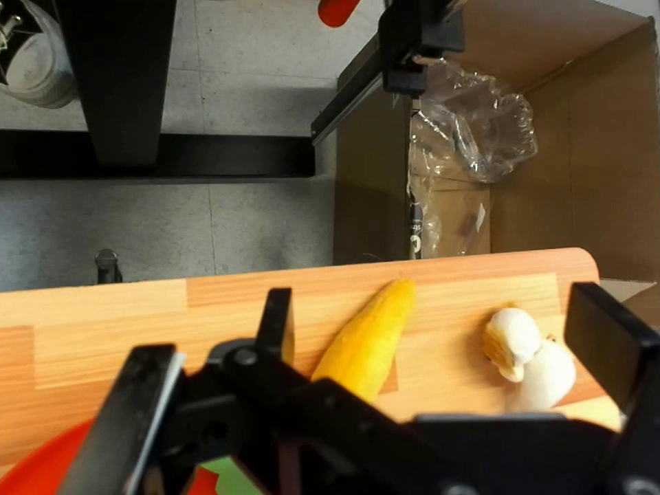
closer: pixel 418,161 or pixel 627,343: Pixel 627,343.
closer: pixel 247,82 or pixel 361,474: Pixel 361,474.
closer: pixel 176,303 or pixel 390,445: Pixel 390,445.
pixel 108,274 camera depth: 41 centimeters.
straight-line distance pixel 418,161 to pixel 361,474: 94 centimeters.
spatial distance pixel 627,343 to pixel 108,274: 38 centimeters.
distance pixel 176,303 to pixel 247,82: 75 centimeters.
